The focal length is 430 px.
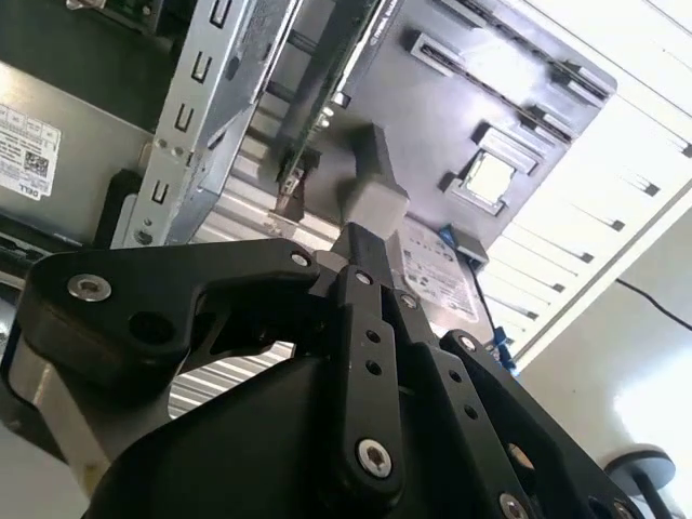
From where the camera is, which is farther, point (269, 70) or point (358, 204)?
point (269, 70)

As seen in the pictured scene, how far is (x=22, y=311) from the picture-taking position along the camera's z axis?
6.7 cm

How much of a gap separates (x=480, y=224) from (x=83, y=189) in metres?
0.304

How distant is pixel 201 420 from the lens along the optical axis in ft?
0.208

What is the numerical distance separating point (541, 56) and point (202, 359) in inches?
12.77

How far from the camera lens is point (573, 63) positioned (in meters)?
0.312

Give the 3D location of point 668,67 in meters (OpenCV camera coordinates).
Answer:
(0.246, -0.145, 0.321)

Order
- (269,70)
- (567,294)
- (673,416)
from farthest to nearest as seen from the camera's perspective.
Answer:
1. (673,416)
2. (567,294)
3. (269,70)

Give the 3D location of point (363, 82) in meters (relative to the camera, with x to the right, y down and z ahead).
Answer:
(0.014, -0.133, 0.321)

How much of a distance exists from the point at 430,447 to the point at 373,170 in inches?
7.76

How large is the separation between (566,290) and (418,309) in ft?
1.212

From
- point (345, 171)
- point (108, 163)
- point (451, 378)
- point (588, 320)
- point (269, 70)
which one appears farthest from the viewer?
point (588, 320)

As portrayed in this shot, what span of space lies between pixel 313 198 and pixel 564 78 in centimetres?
21.3

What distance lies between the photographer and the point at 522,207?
376 mm

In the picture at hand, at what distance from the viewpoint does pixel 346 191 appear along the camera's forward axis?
1.204 ft

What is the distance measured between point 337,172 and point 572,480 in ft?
1.008

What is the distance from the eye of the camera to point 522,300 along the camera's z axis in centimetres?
43.8

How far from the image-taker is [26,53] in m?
0.196

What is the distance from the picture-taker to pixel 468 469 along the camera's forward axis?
0.221 feet

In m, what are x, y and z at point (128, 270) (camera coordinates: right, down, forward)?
(-0.040, 0.002, 0.079)

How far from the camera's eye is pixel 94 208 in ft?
0.706

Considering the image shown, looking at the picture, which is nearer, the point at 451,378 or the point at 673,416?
the point at 451,378

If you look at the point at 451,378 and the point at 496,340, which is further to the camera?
the point at 496,340
